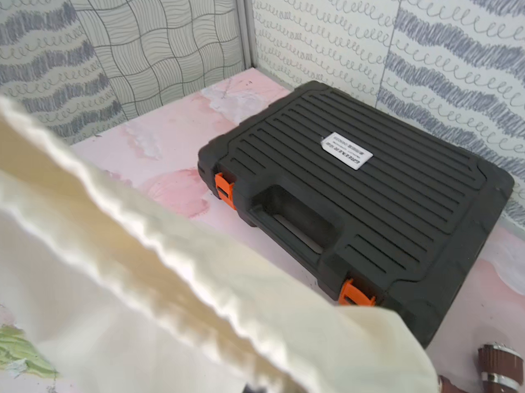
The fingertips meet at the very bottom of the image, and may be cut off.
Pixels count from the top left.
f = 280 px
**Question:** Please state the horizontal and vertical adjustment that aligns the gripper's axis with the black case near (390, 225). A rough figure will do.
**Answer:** Move the gripper 4 in to the right and 3 in down.

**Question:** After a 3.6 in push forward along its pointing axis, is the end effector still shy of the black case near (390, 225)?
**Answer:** Yes

